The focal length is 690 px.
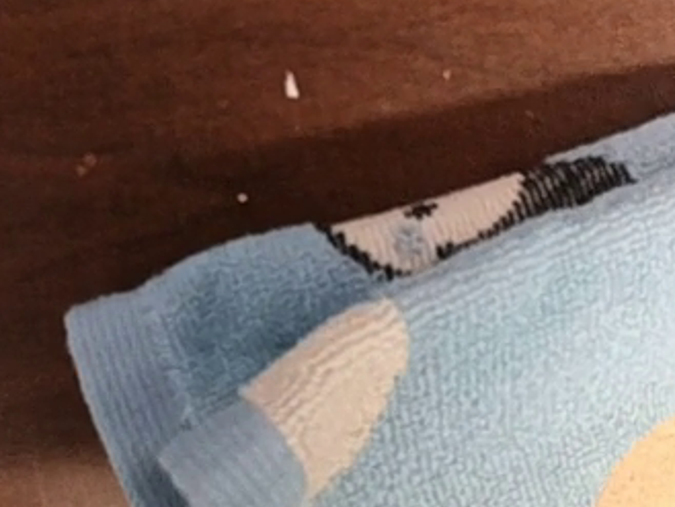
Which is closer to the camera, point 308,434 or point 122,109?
point 308,434

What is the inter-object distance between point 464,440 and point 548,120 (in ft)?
0.20

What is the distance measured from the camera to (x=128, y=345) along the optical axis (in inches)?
4.04

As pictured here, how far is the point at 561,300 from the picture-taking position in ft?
0.36

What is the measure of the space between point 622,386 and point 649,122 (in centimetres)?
5.2

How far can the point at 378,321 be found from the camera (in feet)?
0.33

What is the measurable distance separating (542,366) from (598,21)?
0.222 ft

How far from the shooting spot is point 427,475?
10.9cm

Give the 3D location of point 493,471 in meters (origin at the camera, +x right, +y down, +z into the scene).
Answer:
(0.027, 0.037, 0.113)

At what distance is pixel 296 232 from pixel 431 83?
0.04 metres

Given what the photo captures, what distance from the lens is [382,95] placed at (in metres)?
0.12

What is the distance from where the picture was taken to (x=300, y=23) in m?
0.12

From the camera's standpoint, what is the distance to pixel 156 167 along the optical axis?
11.9cm

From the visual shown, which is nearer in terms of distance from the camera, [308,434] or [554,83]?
[308,434]

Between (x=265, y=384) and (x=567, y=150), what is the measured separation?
0.07 meters

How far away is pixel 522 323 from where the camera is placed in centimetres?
10.9

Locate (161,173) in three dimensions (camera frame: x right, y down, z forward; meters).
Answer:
(-0.031, -0.014, 0.119)

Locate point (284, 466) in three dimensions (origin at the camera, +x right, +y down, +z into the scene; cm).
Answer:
(-0.7, 3.0, 9.3)

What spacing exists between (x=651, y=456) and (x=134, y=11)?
0.13 meters

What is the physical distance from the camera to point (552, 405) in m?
0.11
